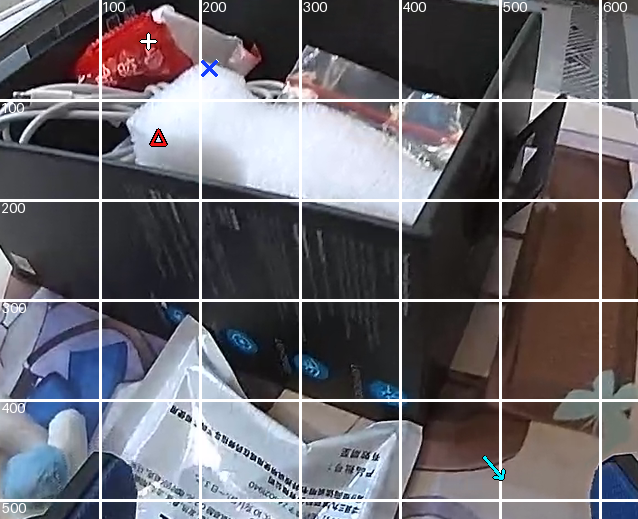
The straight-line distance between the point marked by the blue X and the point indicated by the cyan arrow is 0.144 metres.
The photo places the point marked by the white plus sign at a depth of 0.178 metres.
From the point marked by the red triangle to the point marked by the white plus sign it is 0.057 metres.
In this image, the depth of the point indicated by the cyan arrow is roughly 0.132 metres.
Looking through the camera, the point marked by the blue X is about 0.161 metres away.
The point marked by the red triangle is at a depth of 0.144 metres.
